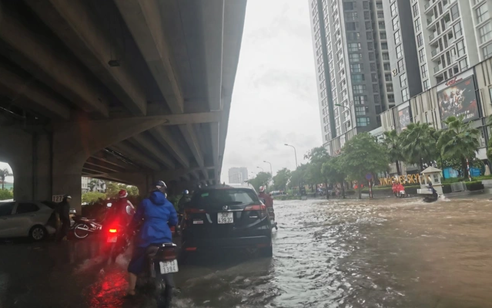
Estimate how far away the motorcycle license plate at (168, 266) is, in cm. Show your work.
Edge pixels: (159, 268), (177, 265)
Actual size ≈ 21.1 cm
Size in the image = √((177 - 159)² + (268 - 265)²) = 18 px
Focal length ≈ 370 px
Depth = focal length × actual size / size in the image = 370 × 21.1 / 18 = 433.7 cm
